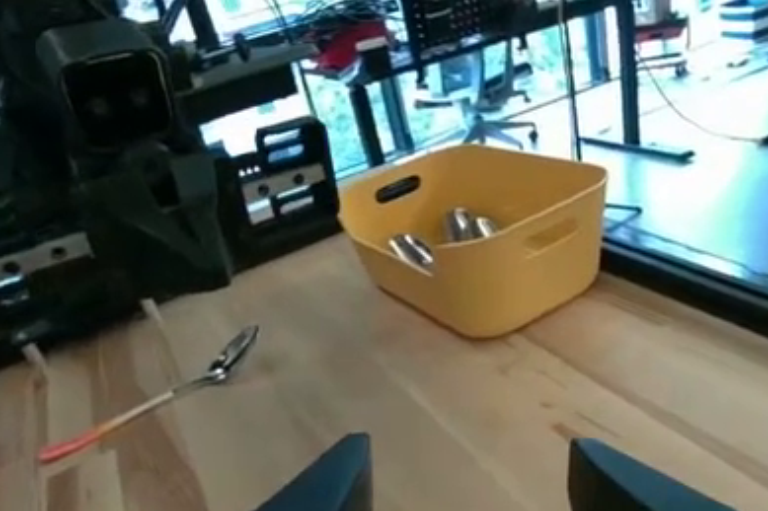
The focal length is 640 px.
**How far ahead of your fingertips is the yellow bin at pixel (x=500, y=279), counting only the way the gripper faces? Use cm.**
~30.0 cm

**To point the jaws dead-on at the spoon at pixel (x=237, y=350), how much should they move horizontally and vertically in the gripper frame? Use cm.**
15.3 cm left; 11.3 cm down

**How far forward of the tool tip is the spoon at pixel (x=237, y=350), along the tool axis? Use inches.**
~14.0 in

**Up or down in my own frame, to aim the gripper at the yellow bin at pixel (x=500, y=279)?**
down

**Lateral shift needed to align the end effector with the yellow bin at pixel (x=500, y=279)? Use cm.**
3.6 cm right

